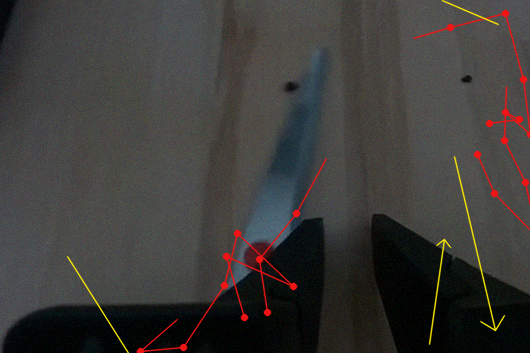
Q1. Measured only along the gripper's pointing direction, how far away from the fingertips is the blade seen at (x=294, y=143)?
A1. roughly 1.0 inches

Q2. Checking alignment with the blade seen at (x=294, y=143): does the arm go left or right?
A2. left

